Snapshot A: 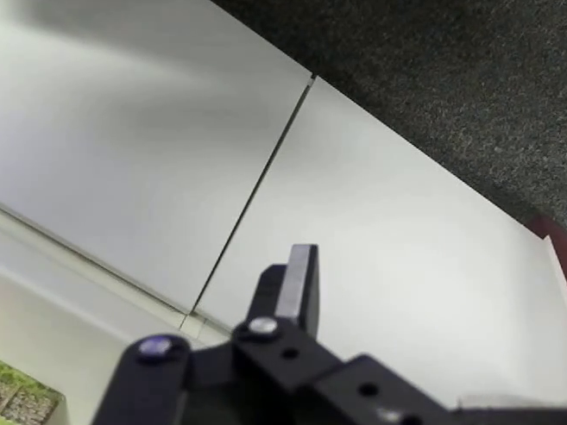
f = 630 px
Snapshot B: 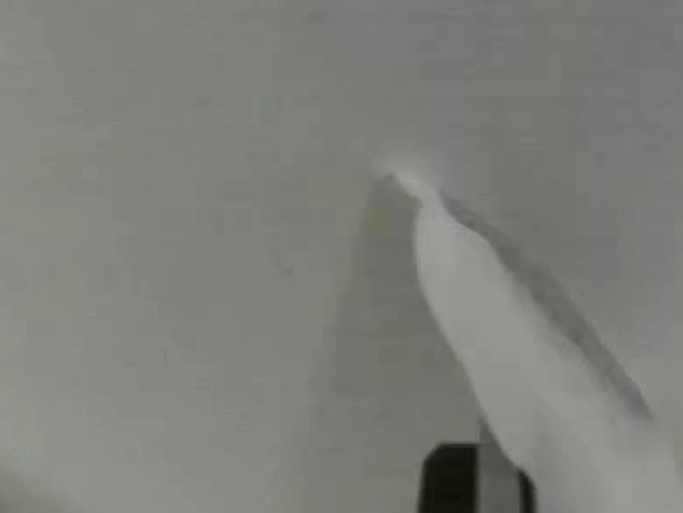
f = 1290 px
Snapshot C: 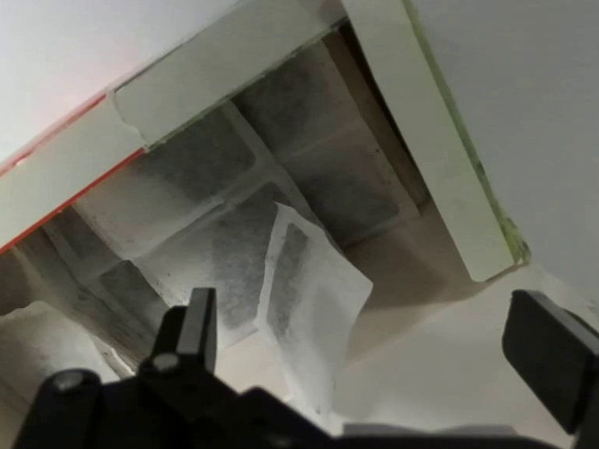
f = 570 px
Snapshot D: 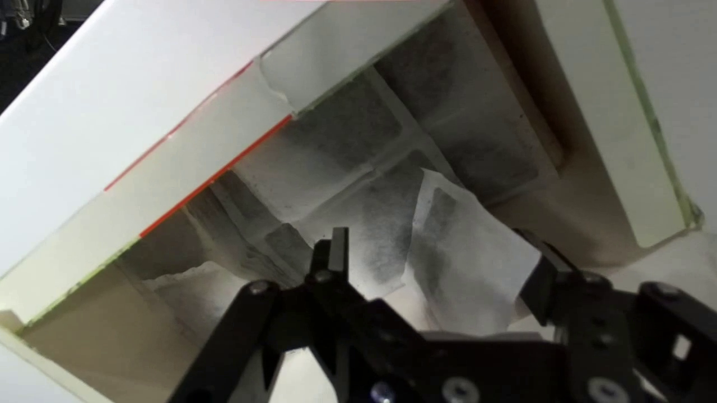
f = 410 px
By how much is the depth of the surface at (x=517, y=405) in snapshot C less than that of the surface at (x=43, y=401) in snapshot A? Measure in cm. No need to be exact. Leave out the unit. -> 32
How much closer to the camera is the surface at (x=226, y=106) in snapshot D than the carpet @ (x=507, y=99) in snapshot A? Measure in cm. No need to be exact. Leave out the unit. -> 118
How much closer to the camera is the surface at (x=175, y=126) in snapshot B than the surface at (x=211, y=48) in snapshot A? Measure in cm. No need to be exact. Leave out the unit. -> 80
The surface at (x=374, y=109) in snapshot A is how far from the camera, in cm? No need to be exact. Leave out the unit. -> 136
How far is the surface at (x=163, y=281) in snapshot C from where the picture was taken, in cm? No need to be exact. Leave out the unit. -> 26
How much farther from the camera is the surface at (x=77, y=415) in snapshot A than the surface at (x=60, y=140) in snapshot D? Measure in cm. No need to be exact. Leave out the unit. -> 30
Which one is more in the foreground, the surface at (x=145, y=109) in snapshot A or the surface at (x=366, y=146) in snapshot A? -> surface at (x=145, y=109) in snapshot A
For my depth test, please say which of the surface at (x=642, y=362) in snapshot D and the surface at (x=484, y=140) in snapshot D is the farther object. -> surface at (x=484, y=140) in snapshot D
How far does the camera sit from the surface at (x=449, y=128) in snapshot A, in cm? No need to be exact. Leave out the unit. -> 136
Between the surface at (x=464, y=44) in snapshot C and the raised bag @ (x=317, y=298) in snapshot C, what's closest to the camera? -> raised bag @ (x=317, y=298) in snapshot C
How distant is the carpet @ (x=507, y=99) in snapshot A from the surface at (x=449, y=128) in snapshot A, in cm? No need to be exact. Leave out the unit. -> 14
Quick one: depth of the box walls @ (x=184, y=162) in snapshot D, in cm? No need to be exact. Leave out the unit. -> 13
